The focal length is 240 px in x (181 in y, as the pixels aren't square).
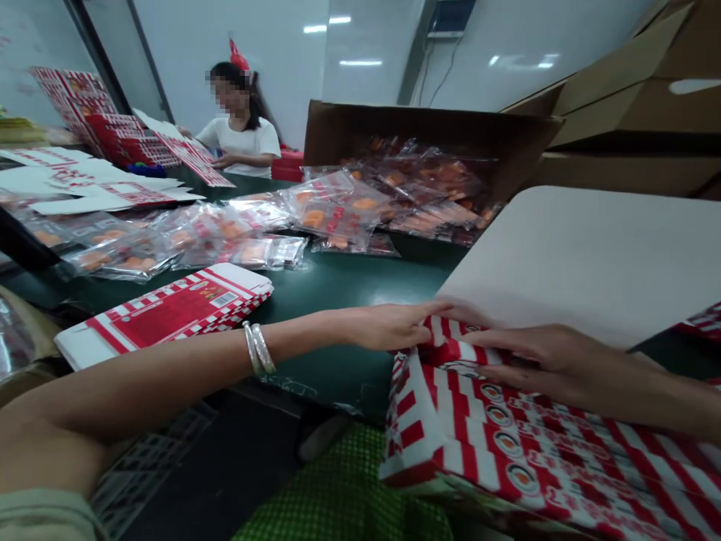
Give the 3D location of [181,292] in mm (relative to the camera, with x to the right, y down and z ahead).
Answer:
(-311, 53, 365)

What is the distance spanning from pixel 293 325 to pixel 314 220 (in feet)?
1.852

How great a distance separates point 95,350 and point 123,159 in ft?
5.193

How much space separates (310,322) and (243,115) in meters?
1.622

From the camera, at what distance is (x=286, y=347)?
0.606 feet

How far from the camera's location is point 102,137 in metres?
0.990

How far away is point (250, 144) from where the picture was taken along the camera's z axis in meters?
1.229

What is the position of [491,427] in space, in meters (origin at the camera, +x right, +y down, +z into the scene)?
(0.101, 0.165, 0.211)

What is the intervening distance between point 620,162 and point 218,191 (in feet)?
5.892

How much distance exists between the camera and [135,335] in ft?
0.941

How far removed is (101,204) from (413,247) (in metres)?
1.016

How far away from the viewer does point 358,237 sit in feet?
2.291

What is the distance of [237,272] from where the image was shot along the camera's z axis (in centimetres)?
43.8

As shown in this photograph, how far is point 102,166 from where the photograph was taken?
862 mm

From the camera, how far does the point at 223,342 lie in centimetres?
16.5

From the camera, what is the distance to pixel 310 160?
0.806 meters

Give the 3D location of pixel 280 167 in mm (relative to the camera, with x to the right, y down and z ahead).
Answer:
(-662, -1127, 1847)

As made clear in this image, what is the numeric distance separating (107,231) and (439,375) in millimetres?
872
